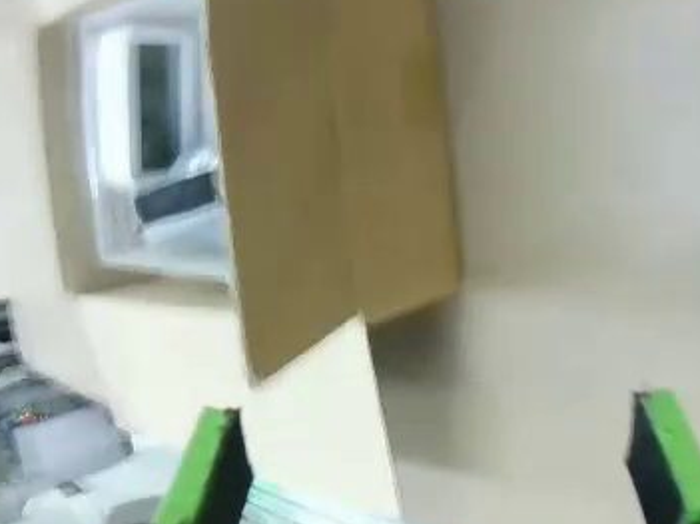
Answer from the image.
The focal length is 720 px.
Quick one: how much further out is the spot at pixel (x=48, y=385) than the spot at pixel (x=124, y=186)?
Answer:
187.5 centimeters
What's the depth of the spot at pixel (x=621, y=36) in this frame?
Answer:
36.1 centimeters
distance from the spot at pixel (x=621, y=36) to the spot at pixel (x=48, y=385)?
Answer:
244.0 centimeters
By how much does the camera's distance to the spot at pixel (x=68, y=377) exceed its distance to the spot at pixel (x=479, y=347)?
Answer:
43.9 centimeters
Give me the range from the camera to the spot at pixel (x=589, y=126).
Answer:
38.6 centimeters
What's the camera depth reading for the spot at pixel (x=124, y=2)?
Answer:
49.2 centimeters
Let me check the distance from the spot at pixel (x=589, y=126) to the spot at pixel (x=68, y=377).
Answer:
76.1 centimeters
